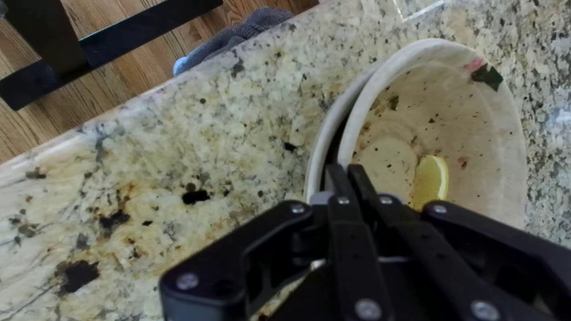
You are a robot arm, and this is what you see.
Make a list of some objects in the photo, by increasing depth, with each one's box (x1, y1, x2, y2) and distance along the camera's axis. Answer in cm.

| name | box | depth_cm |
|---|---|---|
| yellow lemon wedge | [410, 155, 449, 211] | 24.7 |
| gray cloth | [173, 8, 293, 76] | 37.8 |
| black metal stool | [0, 0, 223, 111] | 57.3 |

